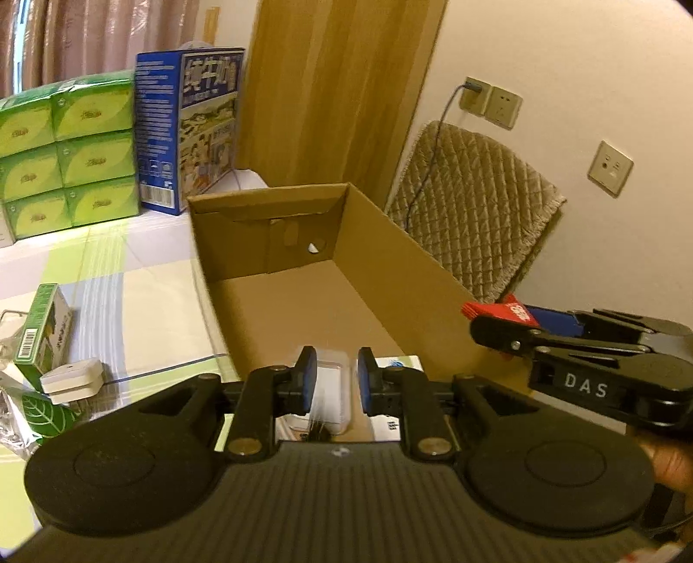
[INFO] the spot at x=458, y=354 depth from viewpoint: 29.9 cm
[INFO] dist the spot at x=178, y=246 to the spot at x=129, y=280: 9.7 cm
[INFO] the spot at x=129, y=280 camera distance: 36.6 cm
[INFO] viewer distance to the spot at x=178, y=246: 44.0 cm
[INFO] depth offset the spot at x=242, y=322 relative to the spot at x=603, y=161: -9.4 cm
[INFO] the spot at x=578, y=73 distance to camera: 43.3 cm
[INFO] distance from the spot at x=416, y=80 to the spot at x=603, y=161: 53.4 cm
